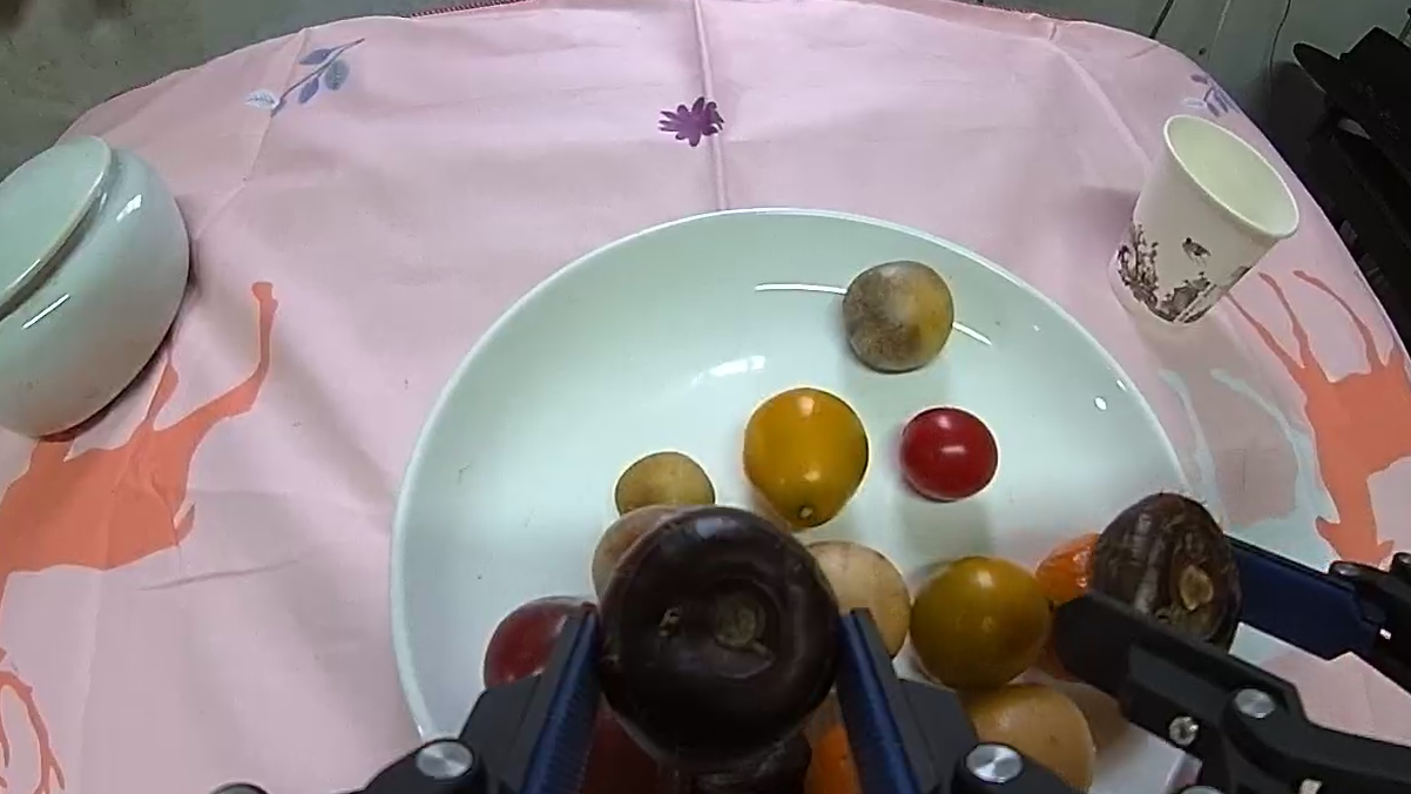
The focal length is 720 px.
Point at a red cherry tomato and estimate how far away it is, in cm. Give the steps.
Pixel: (947, 455)
Opposite edges: (948, 406), (948, 502)
Size in the image = 502 - 406 = 96 px
True size ≈ 3.1 cm
Distance = focal length × true size / size in the image = 720 × 3.1 / 96 = 23.2 cm
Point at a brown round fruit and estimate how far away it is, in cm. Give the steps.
Pixel: (898, 315)
Opposite edges: (898, 261), (898, 372)
Size in the image = 372 - 261 = 111 px
True size ≈ 4.0 cm
Distance = focal length × true size / size in the image = 720 × 4.0 / 111 = 25.9 cm
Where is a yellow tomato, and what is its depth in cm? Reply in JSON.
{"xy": [804, 455], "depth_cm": 20.6}
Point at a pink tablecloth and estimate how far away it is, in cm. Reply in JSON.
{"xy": [505, 120], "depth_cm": 31.7}
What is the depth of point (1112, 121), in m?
0.358
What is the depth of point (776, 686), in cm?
10.8
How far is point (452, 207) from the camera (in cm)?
28.7
